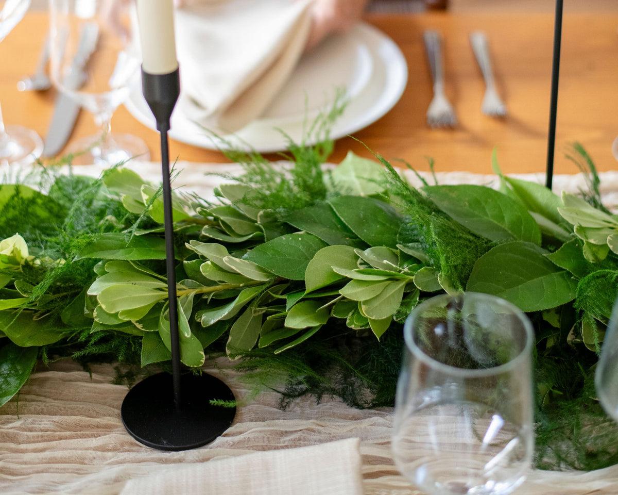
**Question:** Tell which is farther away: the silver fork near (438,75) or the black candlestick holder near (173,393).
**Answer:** The silver fork

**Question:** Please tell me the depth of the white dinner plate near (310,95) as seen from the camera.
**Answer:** 1020 mm

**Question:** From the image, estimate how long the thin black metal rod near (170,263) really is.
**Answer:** 185 mm

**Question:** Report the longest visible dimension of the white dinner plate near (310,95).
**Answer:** 270 mm

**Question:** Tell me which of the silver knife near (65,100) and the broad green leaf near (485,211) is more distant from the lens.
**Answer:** The silver knife

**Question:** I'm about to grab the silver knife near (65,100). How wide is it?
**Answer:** 23 mm

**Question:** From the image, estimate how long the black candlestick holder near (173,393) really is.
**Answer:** 260 mm

